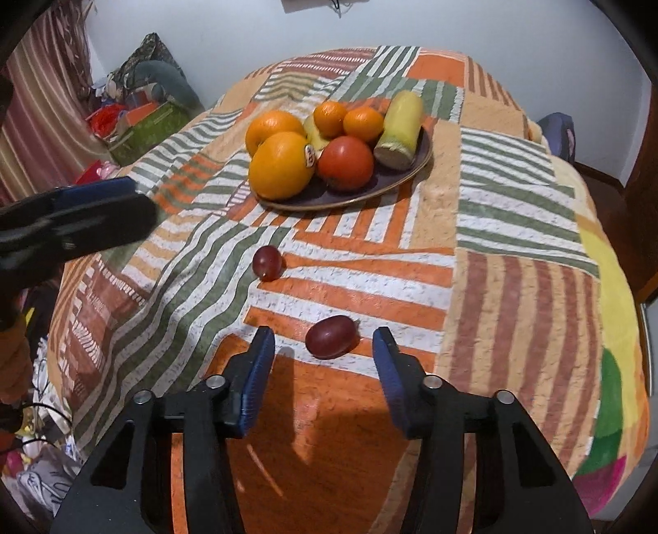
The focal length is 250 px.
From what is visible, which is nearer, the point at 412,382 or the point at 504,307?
the point at 412,382

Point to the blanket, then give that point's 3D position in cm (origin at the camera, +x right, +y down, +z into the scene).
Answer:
(513,287), at (11.0, 0.9, 11.5)

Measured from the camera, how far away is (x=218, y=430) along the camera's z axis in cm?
6.2

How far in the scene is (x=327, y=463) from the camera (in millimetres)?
91

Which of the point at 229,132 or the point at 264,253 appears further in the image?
the point at 229,132

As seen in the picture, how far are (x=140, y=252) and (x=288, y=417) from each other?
0.240 meters

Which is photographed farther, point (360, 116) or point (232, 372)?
point (360, 116)

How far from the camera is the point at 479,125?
0.950 ft

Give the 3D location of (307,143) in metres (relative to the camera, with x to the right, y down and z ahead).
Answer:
(-0.011, -0.106, 0.191)

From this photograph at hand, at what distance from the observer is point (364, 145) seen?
0.187 meters

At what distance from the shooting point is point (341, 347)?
122 millimetres

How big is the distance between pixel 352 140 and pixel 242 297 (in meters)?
0.148

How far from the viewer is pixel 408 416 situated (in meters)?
0.064

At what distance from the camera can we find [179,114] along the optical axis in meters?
1.202

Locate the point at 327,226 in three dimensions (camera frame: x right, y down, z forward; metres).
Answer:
(0.005, -0.034, 0.190)

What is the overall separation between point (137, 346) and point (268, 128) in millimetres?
228

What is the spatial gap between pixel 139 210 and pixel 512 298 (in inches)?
7.27

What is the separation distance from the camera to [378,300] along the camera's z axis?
138 mm

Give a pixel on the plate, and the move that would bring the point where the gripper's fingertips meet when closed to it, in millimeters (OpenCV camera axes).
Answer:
(370,192), offset (38, -101, 68)
